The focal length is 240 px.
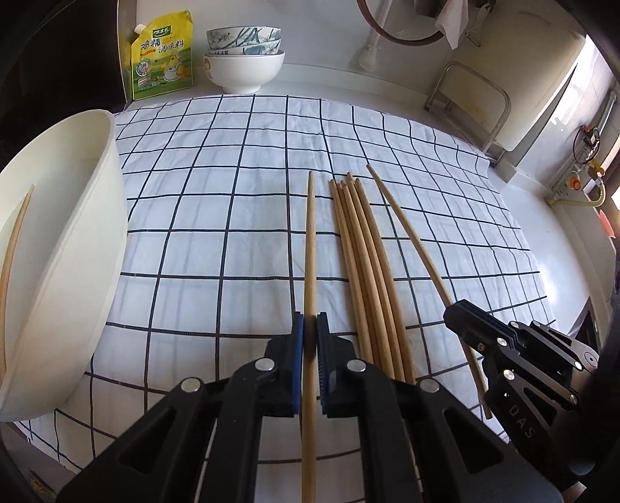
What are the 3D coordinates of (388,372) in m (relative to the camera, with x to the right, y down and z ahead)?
(0.048, 0.069, 0.128)

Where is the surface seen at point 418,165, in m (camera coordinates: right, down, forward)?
(0.146, -0.127, 0.276)

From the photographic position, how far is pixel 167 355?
0.12 meters

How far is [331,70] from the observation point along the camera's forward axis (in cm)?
37.2

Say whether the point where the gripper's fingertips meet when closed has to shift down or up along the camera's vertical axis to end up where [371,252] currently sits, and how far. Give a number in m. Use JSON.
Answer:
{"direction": "up", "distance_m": 0.041}

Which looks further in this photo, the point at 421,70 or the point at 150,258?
the point at 421,70

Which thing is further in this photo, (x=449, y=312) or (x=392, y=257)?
(x=392, y=257)

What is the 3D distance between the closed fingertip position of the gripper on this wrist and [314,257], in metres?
0.04

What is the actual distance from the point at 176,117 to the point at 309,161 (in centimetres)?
20.0

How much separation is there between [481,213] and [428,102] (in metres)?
0.38

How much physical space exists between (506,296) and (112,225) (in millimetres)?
350

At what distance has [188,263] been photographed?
0.15 m

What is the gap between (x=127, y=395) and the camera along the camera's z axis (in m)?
0.10

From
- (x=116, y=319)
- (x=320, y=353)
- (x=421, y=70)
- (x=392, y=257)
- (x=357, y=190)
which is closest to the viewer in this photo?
(x=320, y=353)

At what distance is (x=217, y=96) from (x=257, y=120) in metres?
0.09

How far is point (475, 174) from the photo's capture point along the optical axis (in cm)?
31.7

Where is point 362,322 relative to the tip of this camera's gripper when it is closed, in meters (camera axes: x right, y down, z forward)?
(0.034, 0.006, 0.016)

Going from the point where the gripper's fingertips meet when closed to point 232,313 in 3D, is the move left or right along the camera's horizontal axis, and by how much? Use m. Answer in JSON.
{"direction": "left", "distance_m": 0.048}

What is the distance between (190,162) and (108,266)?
14.2 centimetres

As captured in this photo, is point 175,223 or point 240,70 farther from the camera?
point 240,70

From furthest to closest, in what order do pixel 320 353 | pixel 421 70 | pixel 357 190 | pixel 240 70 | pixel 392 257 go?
pixel 421 70 → pixel 240 70 → pixel 357 190 → pixel 392 257 → pixel 320 353

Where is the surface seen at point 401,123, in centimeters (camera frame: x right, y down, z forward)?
(14.0, -20.8, 29.9)

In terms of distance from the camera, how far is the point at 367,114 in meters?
0.29

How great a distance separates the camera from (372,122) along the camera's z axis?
0.962 ft

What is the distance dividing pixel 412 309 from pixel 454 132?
17.82 inches

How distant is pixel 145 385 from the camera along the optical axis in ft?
0.34

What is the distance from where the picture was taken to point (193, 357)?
12.0cm
